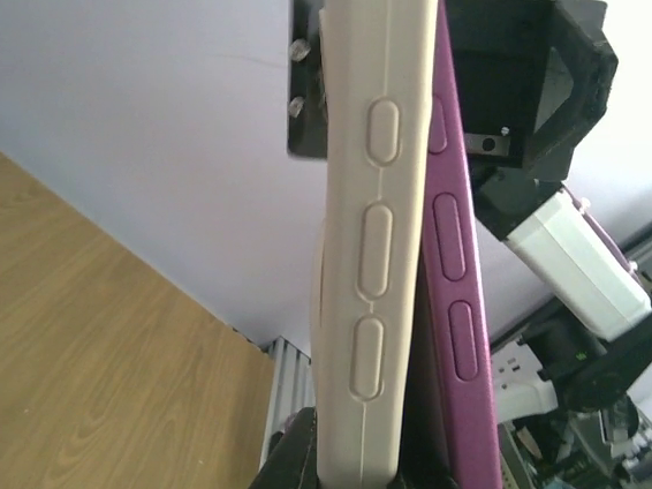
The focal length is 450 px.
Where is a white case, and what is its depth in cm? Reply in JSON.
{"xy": [377, 31], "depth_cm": 5.0}
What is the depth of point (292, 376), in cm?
73.6
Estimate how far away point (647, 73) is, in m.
0.608
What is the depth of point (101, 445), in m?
0.412
